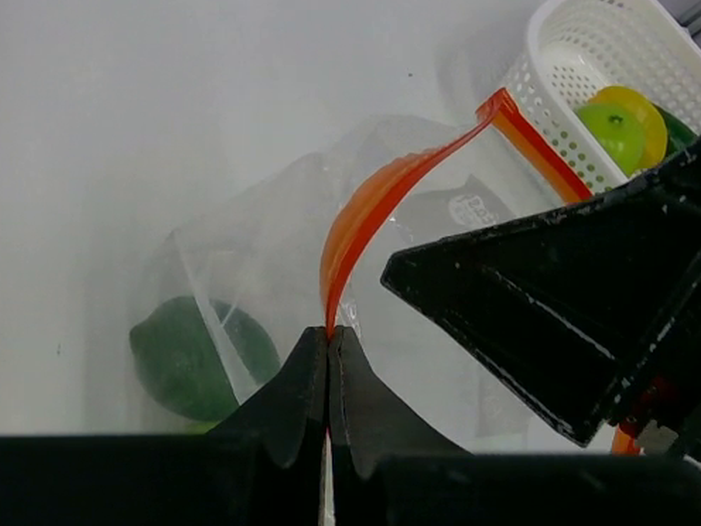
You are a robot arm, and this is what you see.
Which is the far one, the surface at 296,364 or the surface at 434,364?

The surface at 434,364.

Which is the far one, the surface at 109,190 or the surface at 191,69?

The surface at 191,69.

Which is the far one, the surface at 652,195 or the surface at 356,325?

The surface at 356,325.

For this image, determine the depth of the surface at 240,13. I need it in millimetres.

451 mm.

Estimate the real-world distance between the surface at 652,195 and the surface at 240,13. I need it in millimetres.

404 mm.

